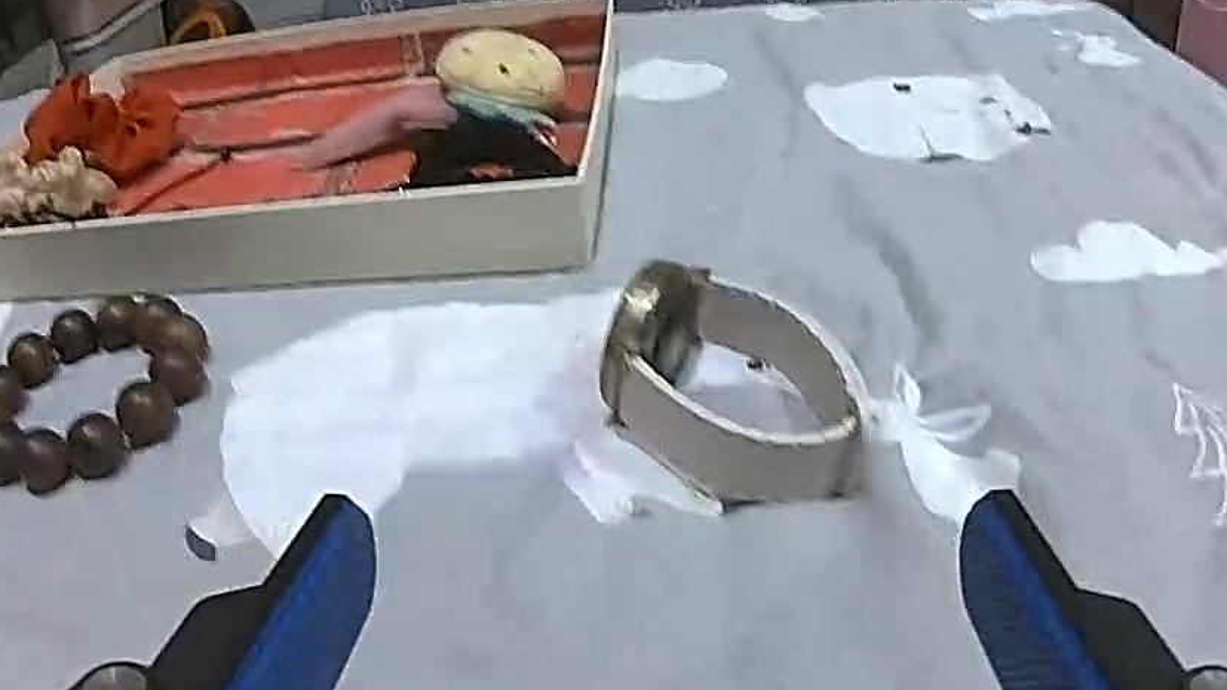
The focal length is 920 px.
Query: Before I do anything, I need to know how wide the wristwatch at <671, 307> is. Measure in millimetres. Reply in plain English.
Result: A gripper closing on the wristwatch at <671, 307> needs an opening of about 70 millimetres.
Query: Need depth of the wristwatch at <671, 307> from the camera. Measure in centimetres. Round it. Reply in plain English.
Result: Relative to the camera, the wristwatch at <671, 307> sits at a depth of 25 centimetres.
